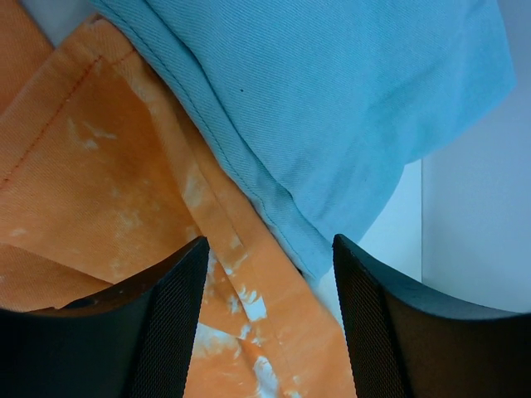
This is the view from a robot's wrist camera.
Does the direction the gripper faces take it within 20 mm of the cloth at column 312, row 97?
No
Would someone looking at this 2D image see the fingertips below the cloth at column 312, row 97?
Yes.
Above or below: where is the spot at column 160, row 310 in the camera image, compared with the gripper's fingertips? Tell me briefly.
In the camera image, the spot at column 160, row 310 is below the gripper's fingertips.
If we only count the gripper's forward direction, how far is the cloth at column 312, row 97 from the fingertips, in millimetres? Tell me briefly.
About 105 mm along the axis.
